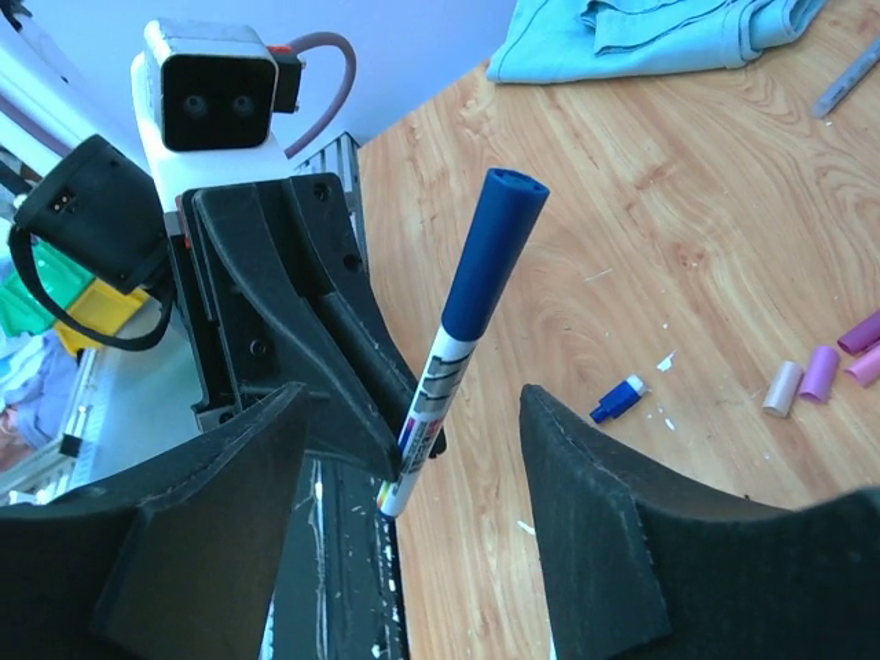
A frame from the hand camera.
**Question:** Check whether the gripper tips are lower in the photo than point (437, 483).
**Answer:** No.

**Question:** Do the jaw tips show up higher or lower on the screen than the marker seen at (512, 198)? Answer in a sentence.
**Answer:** The jaw tips are lower in the photo.

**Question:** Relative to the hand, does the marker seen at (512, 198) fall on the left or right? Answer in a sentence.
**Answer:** To bring the tool in line with the marker seen at (512, 198), nudge it right.

